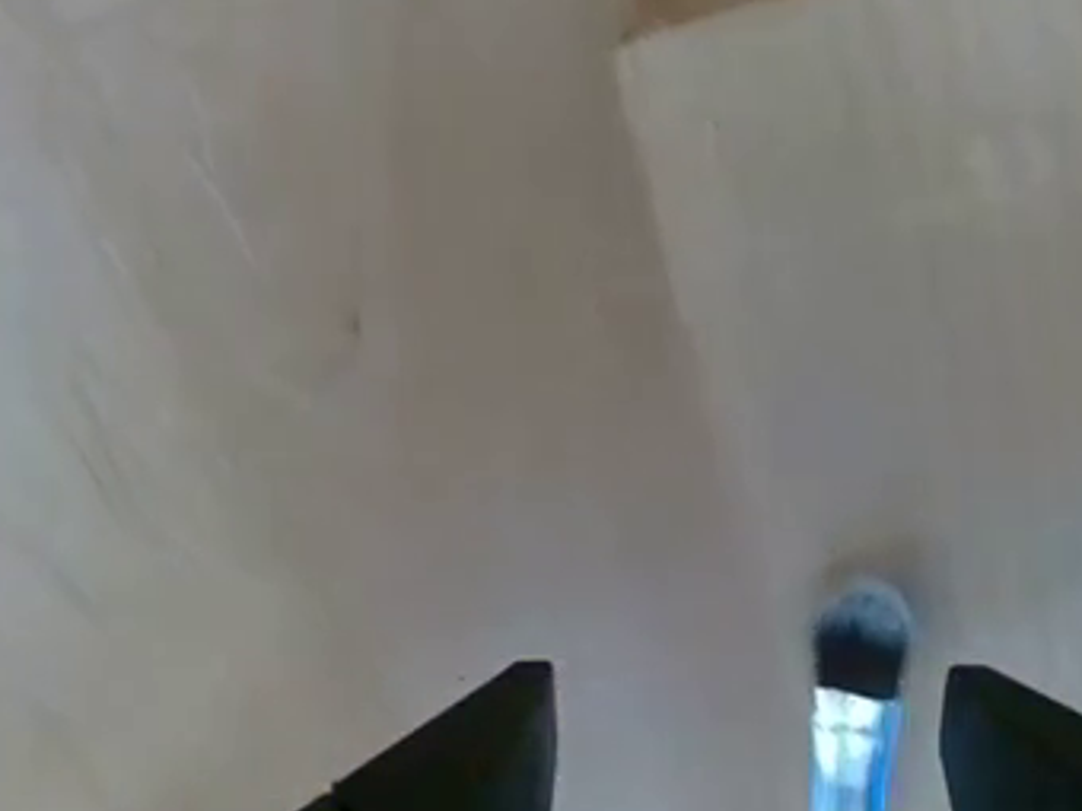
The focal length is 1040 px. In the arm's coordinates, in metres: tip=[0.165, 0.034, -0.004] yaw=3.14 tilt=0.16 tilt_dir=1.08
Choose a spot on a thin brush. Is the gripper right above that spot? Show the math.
Thin brush: pixel (844, 803)
Spot straight below the gripper: (762, 642)
Error right in the image ≈ 0.012 m
Error up in the image ≈ -0.022 m
Image right, in the arm's axes = (cos(yaw), sin(yaw)) = (cos(3.14), sin(3.14)) = (-1.000, 0.002)
Image up, in the arm's axes = (-sin(yaw), cos(yaw)) = (-0.002, -1.000)
Move = error right × image right + error up × image up = 0.012 × (-1.000, 0.002) + (-0.022) × (-0.002, -1.000) = (-0.012, 0.022) m
Goal = tip + move = (0.165, 0.034) + (-0.012, 0.022) = (0.153, 0.056) m
Distance to move = √((-0.012)² + 0.022²) = 0.025 m
Lined up (within 0.02 m)? 0.025 ≥ 0.02, so no
